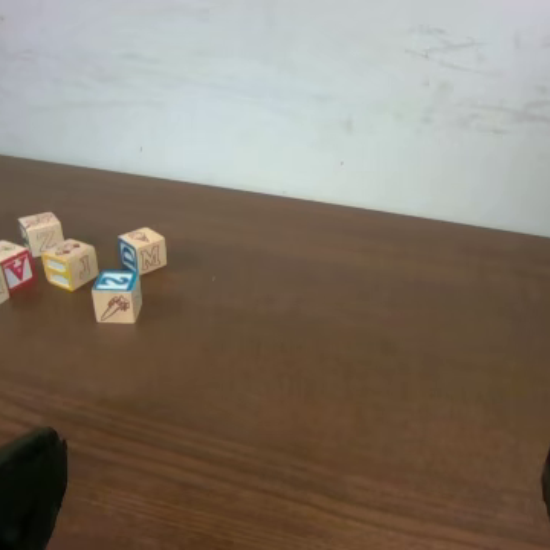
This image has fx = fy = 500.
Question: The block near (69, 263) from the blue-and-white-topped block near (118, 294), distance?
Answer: 2.7 in

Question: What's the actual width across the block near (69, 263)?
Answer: 1.8 in

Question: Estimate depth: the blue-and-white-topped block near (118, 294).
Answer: 14.8 in

